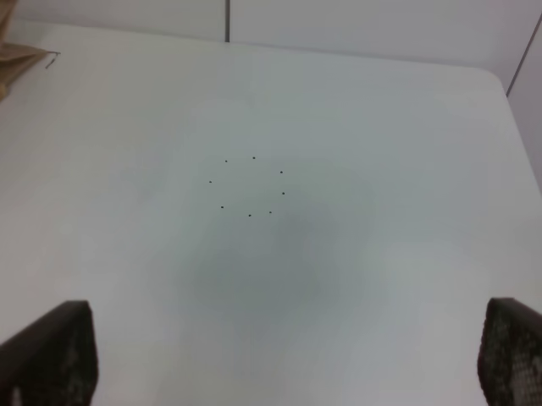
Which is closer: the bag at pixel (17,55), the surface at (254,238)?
surface at (254,238)
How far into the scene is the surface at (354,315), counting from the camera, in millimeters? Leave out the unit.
435
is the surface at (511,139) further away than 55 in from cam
No.
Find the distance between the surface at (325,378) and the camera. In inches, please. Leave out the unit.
15.6
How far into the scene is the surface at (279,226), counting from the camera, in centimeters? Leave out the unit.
49.5
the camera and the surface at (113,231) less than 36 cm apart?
No.
